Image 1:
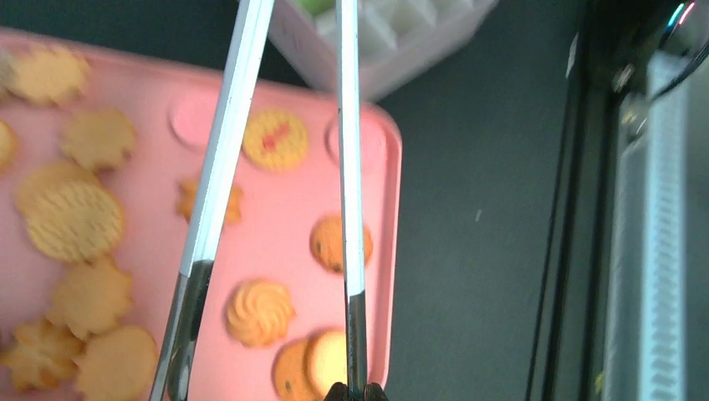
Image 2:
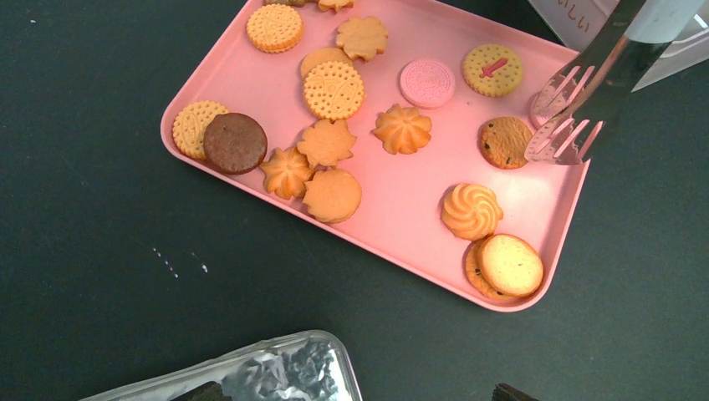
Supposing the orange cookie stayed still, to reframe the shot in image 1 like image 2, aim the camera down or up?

down

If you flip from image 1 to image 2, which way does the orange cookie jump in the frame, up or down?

up

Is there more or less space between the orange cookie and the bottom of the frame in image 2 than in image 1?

more

